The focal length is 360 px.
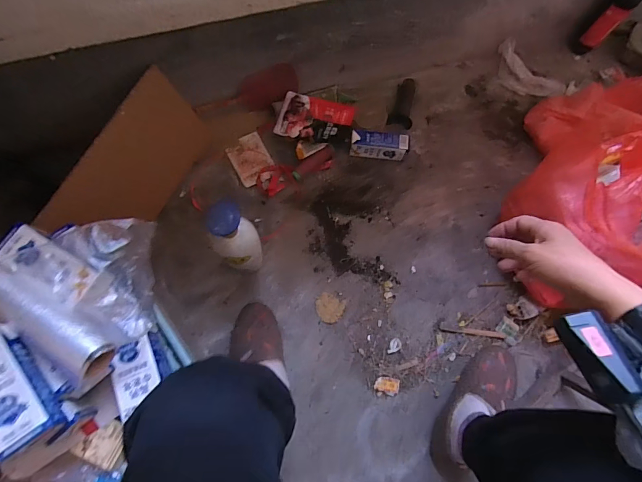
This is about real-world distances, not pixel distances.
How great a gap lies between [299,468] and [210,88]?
2.525 ft

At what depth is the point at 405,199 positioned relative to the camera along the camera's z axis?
833mm

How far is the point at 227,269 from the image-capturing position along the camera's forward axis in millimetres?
768

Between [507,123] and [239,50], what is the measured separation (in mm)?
669

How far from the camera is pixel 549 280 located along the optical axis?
0.354 m

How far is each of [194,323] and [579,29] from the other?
121.6 centimetres

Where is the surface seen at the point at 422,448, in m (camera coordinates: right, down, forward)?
(0.191, 0.389, 0.678)

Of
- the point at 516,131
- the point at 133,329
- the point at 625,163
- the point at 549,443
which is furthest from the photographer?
the point at 516,131

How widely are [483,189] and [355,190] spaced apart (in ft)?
1.006

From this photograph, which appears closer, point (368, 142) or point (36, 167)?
point (36, 167)

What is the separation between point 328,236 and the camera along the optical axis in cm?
80.0

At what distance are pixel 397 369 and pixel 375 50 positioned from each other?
2.287 feet

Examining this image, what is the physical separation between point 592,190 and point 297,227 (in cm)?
53.0

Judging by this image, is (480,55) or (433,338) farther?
(480,55)

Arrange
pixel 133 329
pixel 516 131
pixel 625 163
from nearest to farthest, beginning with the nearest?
pixel 133 329, pixel 625 163, pixel 516 131

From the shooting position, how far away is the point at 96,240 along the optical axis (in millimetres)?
463

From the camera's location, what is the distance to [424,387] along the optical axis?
27.69 inches

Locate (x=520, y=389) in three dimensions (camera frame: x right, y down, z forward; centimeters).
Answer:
(39.2, 29.2, 71.0)

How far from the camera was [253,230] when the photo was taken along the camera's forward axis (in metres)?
0.614

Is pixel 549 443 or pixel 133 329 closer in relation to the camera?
pixel 549 443

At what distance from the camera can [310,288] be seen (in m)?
0.761

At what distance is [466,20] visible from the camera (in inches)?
32.70

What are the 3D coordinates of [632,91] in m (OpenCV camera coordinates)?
(0.617, -0.295, 0.716)
